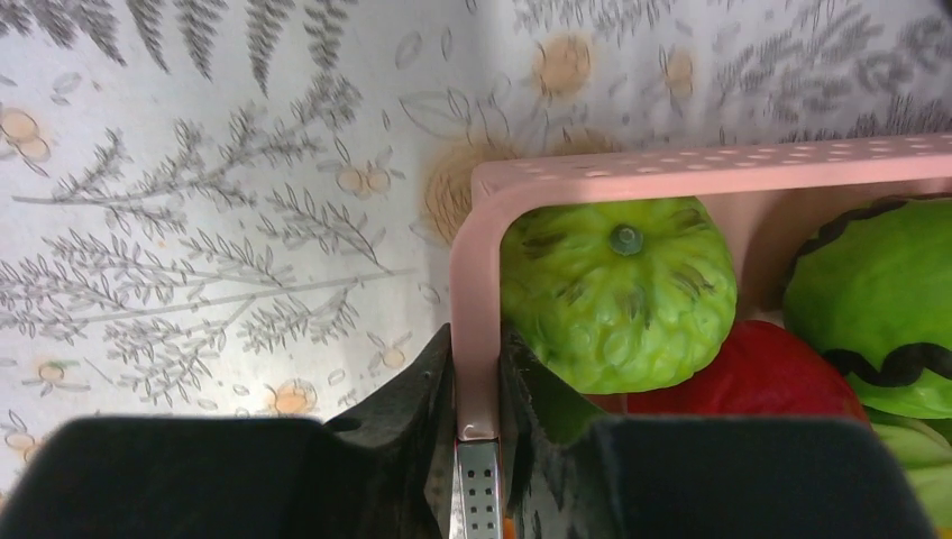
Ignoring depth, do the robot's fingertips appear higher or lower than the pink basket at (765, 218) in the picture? lower
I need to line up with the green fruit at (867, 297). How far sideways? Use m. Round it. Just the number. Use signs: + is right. +0.13
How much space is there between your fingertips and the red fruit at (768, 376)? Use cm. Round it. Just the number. 10
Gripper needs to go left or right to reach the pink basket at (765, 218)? right
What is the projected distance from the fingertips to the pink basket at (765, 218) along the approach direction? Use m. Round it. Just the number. 0.06
